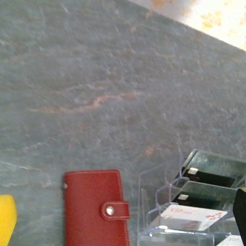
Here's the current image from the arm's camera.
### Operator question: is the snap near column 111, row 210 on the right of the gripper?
No

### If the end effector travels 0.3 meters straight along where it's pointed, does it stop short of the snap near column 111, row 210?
No

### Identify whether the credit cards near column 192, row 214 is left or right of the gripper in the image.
Right

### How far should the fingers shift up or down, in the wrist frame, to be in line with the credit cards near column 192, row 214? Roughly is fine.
Down: 0.15 meters

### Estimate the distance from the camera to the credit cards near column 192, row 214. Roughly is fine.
0.27 meters

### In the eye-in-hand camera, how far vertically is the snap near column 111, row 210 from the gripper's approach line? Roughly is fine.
Down: 0.15 meters

